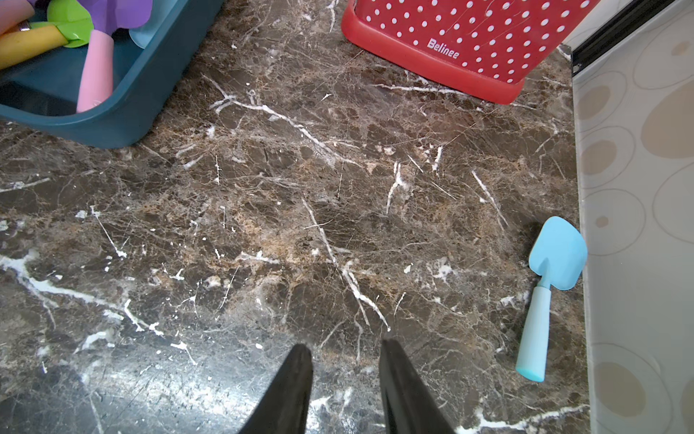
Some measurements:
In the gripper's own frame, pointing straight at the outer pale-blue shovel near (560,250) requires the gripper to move down.
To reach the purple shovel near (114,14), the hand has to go left.
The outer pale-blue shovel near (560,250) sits 358 mm from the gripper's fingertips.
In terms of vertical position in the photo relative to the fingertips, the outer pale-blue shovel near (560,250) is further up.
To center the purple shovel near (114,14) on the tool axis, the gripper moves 259 mm to the left and 154 mm up.
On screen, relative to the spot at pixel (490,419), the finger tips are higher.
